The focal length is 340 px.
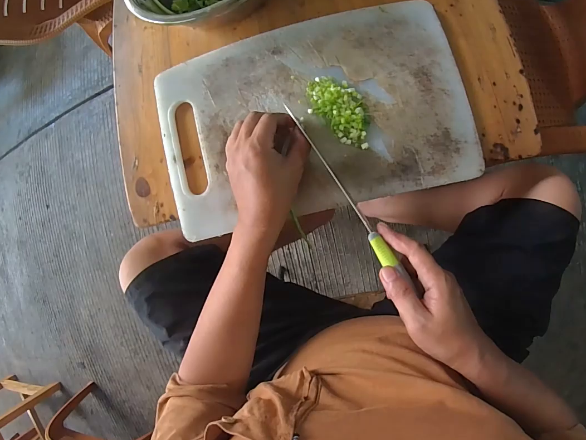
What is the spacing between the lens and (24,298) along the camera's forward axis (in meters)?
1.264

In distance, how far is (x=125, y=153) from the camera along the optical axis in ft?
1.510

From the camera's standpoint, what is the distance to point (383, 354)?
1.100 ft

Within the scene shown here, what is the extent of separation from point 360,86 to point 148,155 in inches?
11.92

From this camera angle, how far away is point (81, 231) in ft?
3.802

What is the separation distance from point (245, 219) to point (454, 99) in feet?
0.951

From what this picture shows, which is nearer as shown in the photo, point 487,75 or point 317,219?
point 487,75

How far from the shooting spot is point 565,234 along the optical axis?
361 millimetres

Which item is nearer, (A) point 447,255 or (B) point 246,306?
(B) point 246,306

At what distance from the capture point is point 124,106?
0.458 metres

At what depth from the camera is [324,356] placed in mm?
356

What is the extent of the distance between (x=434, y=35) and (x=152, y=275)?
20.49 inches

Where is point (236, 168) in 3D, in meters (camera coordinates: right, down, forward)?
(-0.062, -0.056, 0.370)

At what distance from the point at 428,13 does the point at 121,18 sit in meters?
0.476

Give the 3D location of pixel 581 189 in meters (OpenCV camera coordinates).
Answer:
(0.958, -0.128, 0.838)

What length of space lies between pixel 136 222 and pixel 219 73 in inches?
9.46

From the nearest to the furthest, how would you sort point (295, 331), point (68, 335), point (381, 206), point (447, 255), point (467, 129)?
point (467, 129), point (447, 255), point (295, 331), point (381, 206), point (68, 335)

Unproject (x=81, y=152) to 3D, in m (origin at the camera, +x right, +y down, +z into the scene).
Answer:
(-0.822, -0.280, 1.134)

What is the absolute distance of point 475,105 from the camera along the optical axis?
0.375 metres

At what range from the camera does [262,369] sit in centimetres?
47.3

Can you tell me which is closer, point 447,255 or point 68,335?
point 447,255

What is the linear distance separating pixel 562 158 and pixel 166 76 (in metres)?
1.111

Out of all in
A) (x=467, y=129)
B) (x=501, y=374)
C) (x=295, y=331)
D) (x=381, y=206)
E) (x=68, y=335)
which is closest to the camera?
(x=501, y=374)
